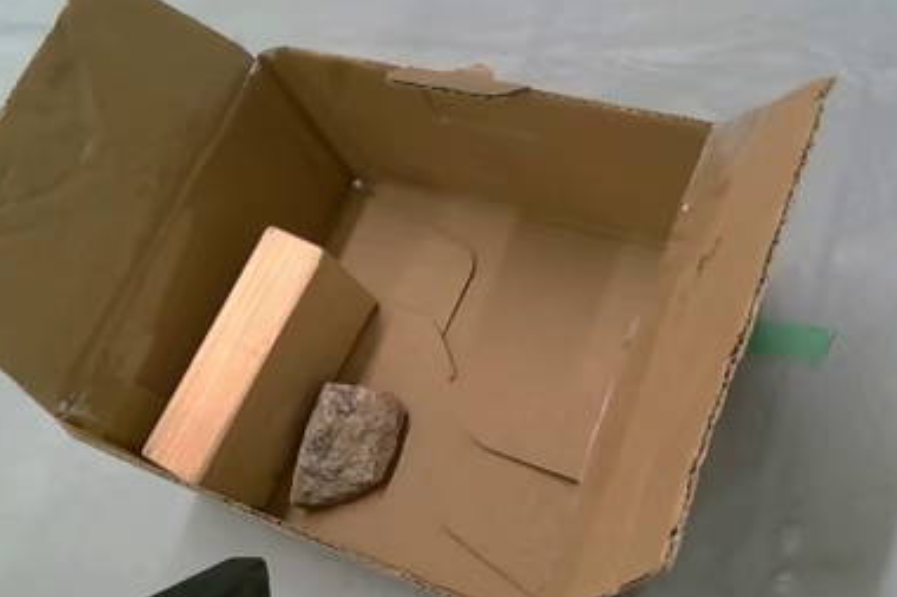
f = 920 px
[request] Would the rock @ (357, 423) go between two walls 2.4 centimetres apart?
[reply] No.
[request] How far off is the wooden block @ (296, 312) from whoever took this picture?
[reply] 42.8 centimetres.
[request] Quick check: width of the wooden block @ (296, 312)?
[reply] 5.9 centimetres.
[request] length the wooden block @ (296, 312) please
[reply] 12.2 centimetres.
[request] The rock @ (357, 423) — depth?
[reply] 44.1 centimetres.
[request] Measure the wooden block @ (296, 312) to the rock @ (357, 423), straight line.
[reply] 5.9 centimetres.
